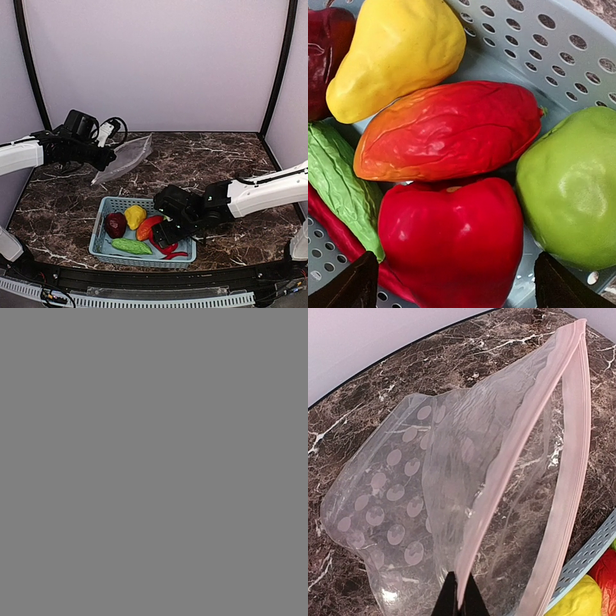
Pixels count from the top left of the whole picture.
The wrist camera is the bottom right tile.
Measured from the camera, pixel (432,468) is 29.3 cm away.
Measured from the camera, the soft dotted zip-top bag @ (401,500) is 28.0 cm away.
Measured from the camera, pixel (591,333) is 47.9 cm away.
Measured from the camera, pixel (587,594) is 17.6 cm away.
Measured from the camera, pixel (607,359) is 43.0 cm away.
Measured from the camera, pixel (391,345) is 42.7 cm away.
